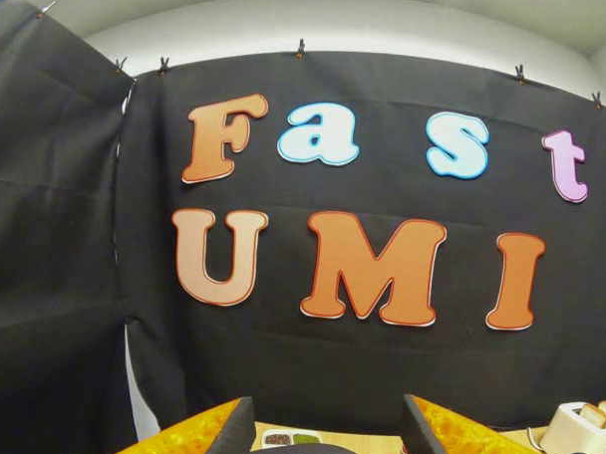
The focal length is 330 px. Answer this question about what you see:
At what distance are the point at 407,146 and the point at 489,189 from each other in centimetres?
27.3

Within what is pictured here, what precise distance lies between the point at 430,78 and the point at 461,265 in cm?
68.5

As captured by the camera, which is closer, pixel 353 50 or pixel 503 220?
pixel 503 220

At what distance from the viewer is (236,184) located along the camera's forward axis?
91.5 cm

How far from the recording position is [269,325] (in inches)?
33.51

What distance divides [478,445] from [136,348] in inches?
45.71

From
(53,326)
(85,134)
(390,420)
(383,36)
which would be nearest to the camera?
(53,326)

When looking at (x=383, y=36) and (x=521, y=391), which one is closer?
(x=521, y=391)

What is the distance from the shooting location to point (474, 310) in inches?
29.50

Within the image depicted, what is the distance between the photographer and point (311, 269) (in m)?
0.839

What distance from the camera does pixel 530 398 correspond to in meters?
0.658

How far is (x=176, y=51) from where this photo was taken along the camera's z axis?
106.3 centimetres

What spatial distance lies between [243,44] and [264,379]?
1334mm

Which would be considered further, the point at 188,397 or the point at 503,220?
the point at 188,397

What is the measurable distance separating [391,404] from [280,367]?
1.145ft

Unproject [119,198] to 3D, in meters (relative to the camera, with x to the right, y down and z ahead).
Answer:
(-0.642, -0.135, 0.984)

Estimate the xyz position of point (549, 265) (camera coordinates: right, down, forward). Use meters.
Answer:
(0.718, 0.097, 0.721)

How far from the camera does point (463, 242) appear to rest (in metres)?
0.781

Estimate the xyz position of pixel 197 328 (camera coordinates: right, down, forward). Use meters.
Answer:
(-0.337, 0.349, 0.914)

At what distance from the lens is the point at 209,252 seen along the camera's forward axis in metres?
0.919

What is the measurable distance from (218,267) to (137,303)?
0.363 metres

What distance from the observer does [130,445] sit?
2.620 feet

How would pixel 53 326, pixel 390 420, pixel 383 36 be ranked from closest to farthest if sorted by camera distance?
pixel 53 326 < pixel 390 420 < pixel 383 36
